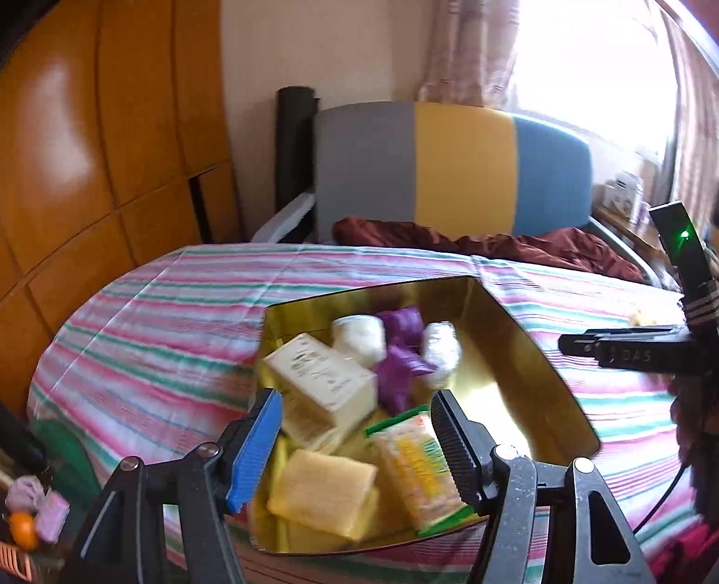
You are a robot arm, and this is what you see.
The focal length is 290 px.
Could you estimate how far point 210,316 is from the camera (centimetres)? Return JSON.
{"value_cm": 40.6}

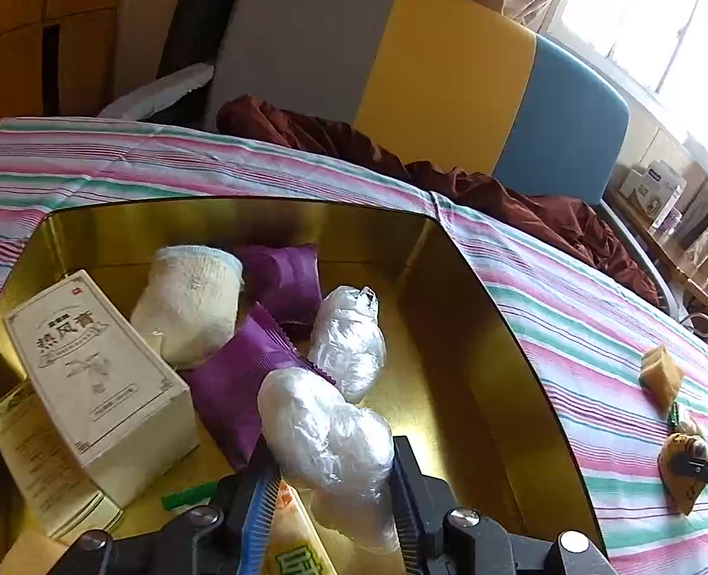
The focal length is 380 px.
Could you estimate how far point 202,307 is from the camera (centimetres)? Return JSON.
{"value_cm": 16.9}

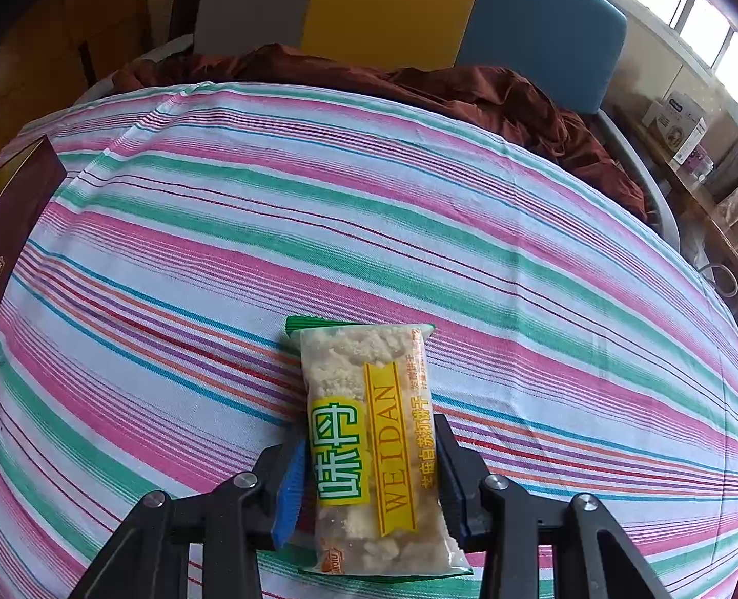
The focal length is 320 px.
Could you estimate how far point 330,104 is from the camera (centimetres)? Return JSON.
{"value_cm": 24.1}

